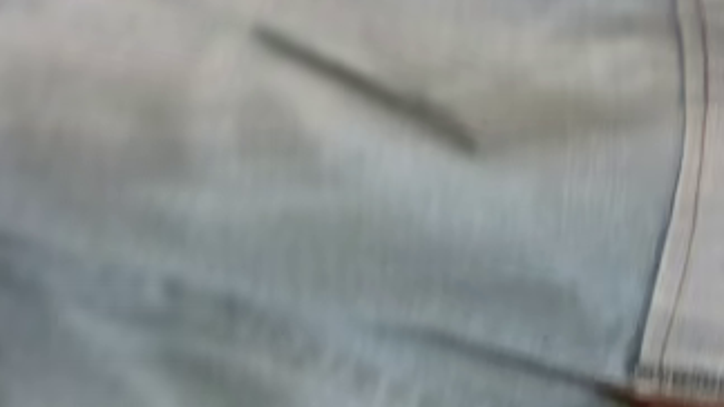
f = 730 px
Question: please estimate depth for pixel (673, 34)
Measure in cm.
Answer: Estimated at 19.7 centimetres.

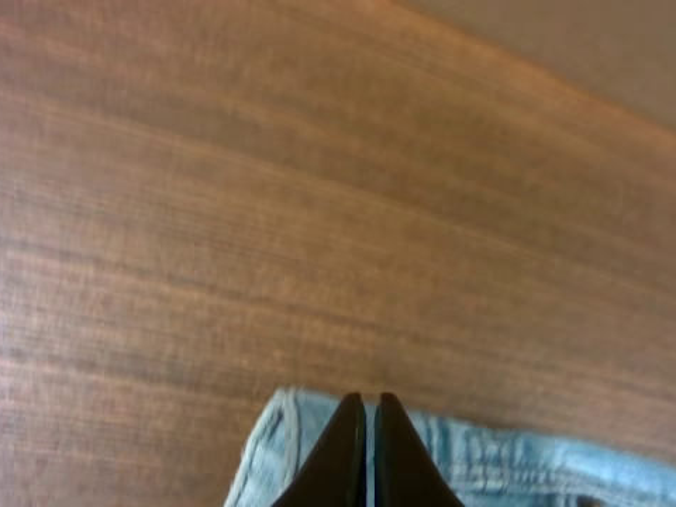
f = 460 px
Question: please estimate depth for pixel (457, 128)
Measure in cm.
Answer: Estimated at 18.3 centimetres.

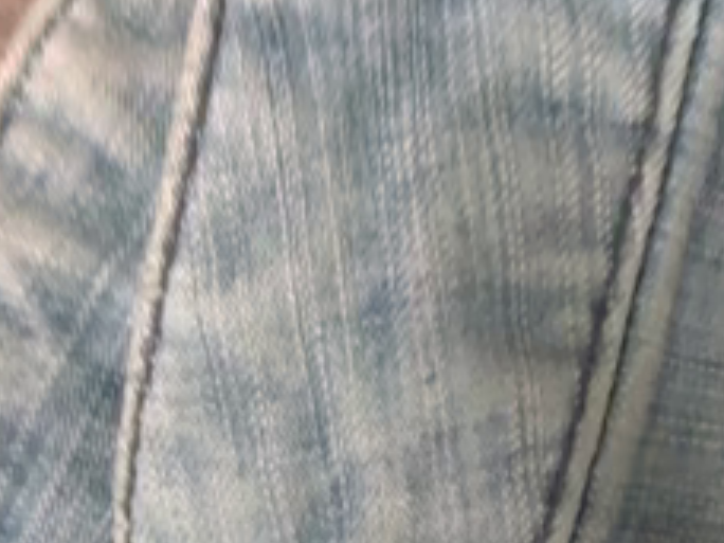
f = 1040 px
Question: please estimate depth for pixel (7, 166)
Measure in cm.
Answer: Estimated at 11.5 centimetres.

